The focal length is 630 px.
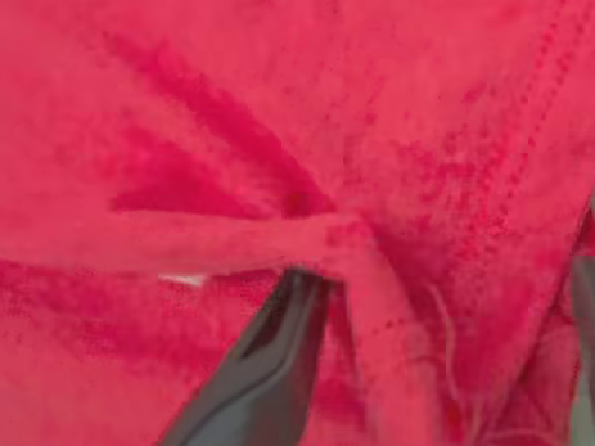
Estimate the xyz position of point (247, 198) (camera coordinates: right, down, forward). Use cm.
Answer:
(-0.9, -0.5, 13.0)

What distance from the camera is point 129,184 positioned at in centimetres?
14.0

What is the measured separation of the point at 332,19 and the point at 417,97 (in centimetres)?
2.3

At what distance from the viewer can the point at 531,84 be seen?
0.109 m

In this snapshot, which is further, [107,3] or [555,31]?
[107,3]

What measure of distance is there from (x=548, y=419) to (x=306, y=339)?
0.167ft

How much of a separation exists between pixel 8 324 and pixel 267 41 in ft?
0.285

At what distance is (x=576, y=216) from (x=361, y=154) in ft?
0.139

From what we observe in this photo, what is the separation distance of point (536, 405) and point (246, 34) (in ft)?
0.302

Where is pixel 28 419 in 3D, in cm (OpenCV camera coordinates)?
(-5.9, 4.4, 15.4)

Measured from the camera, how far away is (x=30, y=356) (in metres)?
0.154

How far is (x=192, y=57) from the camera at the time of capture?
0.444 ft

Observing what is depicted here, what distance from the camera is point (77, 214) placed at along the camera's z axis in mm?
144

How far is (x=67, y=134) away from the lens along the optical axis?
14.5cm

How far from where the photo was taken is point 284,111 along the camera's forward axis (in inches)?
5.05

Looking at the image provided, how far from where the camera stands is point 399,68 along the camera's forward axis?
0.120 metres

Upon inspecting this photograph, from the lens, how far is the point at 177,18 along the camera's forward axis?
137mm

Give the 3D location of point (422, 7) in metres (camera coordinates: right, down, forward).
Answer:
(0.024, -0.042, 0.120)

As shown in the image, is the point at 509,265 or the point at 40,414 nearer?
the point at 509,265

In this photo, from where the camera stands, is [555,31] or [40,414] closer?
[555,31]

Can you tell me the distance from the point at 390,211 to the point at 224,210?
3.4cm
